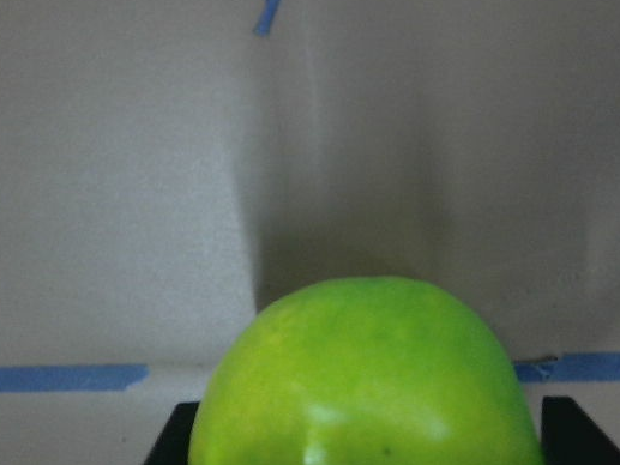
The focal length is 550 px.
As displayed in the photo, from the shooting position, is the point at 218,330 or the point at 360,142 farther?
the point at 218,330

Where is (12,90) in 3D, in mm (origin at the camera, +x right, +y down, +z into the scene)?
(-80, -38, 151)

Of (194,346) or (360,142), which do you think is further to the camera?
(194,346)

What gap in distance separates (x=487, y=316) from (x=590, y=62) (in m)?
0.072

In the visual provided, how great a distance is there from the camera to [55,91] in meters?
0.149

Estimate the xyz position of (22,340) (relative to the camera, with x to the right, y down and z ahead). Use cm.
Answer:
(-9.1, 3.4, 18.0)

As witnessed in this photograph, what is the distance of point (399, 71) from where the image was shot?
135 millimetres

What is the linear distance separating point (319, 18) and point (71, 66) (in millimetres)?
67

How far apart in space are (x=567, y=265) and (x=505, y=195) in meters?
0.026

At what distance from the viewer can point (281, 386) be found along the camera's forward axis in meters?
0.132

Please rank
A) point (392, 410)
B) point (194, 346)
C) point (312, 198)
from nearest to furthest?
point (392, 410)
point (312, 198)
point (194, 346)

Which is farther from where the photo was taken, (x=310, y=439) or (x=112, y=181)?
(x=112, y=181)

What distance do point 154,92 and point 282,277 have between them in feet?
0.200

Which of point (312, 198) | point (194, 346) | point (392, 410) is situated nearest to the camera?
point (392, 410)

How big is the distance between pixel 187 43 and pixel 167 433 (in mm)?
94

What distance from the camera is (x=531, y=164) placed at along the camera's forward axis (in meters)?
0.139

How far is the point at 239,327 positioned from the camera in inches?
6.61

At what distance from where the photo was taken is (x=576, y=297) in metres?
0.150

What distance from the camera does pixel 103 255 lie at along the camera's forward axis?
0.165 metres

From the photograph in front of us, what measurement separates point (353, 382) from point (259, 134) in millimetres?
67

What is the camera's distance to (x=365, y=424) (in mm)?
128

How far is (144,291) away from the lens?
0.168 metres

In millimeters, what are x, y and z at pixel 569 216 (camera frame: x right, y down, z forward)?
(68, -4, 142)
